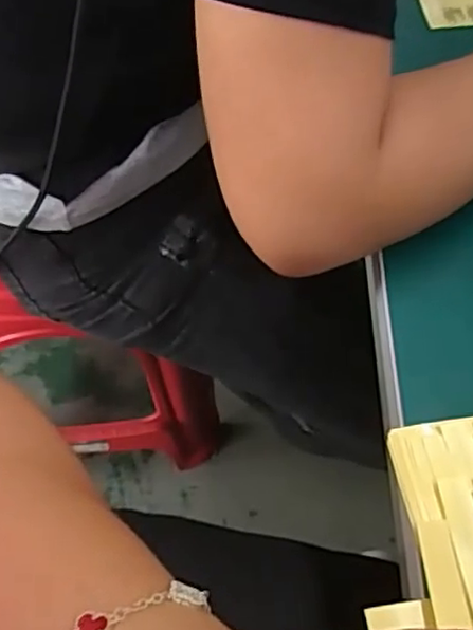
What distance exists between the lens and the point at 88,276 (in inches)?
22.53

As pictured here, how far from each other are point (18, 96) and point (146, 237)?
0.540ft

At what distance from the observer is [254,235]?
35.1 centimetres

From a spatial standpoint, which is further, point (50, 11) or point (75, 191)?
point (75, 191)

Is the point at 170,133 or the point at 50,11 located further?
the point at 170,133

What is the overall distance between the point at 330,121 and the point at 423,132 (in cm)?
4.7

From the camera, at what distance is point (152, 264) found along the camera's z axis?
1.886 feet

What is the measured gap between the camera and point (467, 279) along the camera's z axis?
0.38 meters

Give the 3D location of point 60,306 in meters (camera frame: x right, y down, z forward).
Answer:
(-0.160, -0.013, 0.601)

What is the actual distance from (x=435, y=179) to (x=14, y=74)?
0.963 ft

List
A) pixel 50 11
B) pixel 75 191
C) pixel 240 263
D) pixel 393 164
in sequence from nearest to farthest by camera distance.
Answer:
1. pixel 393 164
2. pixel 50 11
3. pixel 75 191
4. pixel 240 263

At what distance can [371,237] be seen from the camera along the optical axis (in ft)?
1.14

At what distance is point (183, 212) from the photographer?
22.07 inches

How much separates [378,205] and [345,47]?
0.08 m

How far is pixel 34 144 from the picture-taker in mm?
469

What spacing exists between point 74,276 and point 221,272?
0.13m

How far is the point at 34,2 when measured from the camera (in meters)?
0.40

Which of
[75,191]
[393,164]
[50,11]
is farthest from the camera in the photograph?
[75,191]

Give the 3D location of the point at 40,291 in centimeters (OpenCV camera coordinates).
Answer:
(-17.6, -2.6, 59.3)

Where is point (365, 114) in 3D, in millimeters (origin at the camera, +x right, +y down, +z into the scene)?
(60, -96, 308)

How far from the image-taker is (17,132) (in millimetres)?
466

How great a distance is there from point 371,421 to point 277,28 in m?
0.42
